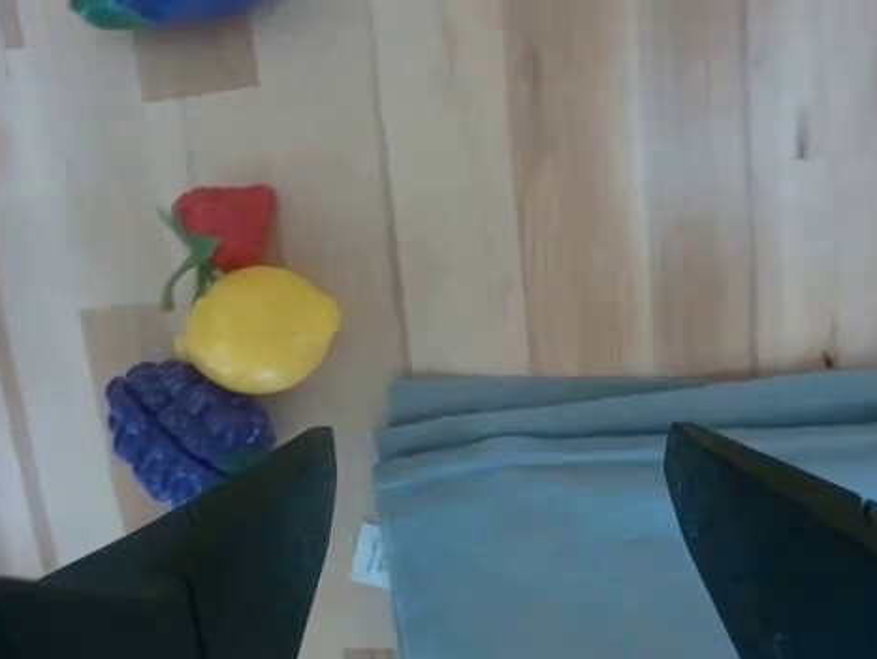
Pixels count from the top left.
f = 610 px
- As the camera sees it, are both 'the gripper isn't left of the yellow lemon' and 'the yellow lemon isn't right of the gripper' true?
= yes
- Reading the image from its top edge downward, does the strawberry @ [223, 217] come after the yellow lemon?
= no
- Which half of the frame is the better place to drop a tool that must not touch the yellow lemon, left or right?
= right
- Is the gripper's left side, from the camera's view, the side facing the strawberry @ [223, 217]?
= yes
